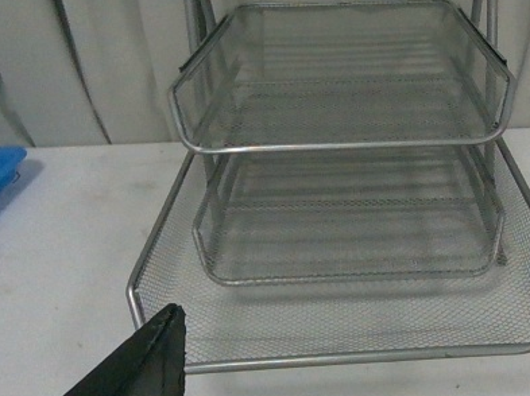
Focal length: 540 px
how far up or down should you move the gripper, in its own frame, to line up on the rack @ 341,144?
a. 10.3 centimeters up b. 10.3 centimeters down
b
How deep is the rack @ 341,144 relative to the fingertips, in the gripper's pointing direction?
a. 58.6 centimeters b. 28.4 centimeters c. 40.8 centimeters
b
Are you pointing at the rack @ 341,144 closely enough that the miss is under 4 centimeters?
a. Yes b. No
b
